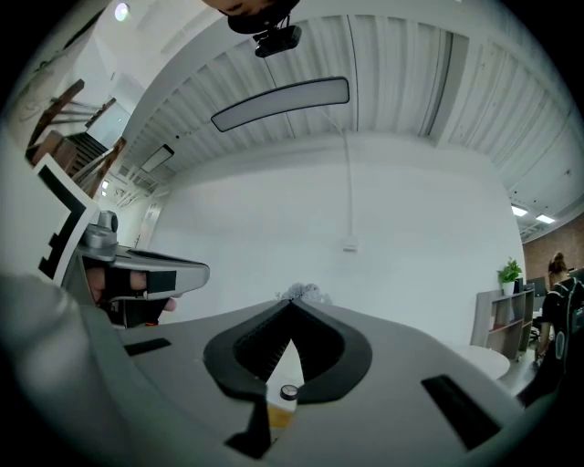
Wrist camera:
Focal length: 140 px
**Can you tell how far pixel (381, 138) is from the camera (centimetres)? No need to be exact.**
Roughly 113 centimetres from the viewpoint.

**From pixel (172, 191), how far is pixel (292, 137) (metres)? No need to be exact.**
Roughly 2.35 metres in a straight line.

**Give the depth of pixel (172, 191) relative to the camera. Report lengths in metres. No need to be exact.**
Looks like 2.05 metres.

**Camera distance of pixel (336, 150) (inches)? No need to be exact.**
It's 48 inches away.

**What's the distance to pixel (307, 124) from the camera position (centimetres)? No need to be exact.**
Depth: 132 centimetres.

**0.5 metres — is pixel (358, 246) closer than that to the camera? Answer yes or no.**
No

